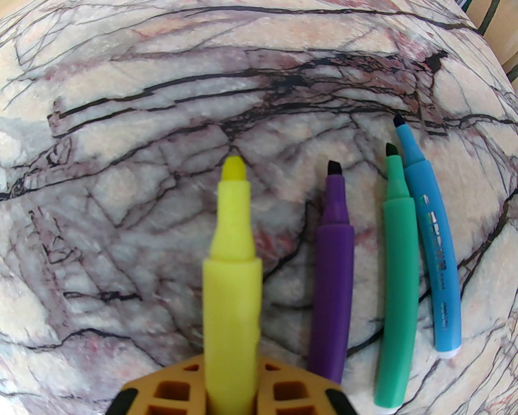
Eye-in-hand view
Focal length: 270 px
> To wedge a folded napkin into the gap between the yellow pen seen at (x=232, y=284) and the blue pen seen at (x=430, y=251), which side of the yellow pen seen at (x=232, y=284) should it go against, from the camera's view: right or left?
right
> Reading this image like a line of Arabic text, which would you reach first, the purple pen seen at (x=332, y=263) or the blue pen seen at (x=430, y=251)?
the blue pen
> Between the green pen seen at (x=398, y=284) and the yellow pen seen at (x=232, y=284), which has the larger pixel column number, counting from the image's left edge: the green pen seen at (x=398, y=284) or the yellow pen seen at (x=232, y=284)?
the green pen
